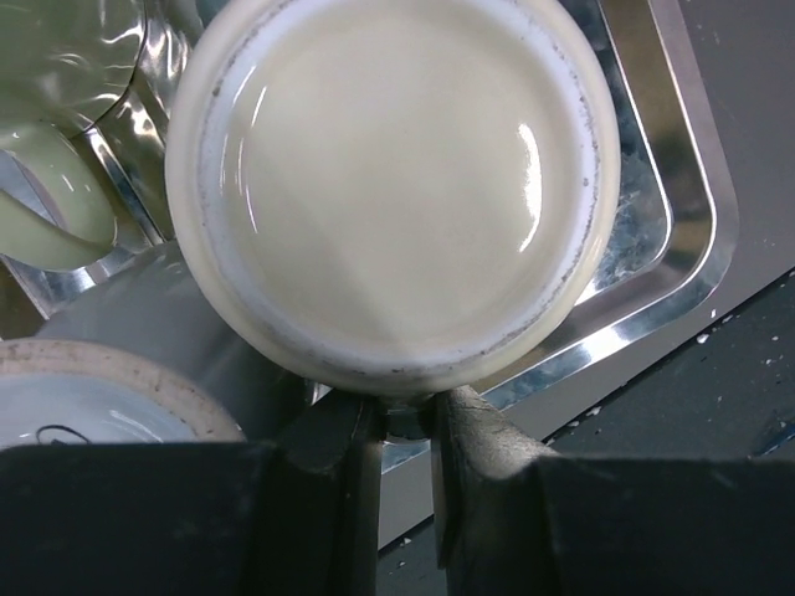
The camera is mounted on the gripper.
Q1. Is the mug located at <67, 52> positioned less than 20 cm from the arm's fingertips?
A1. Yes

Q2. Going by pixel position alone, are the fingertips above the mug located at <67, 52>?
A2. No

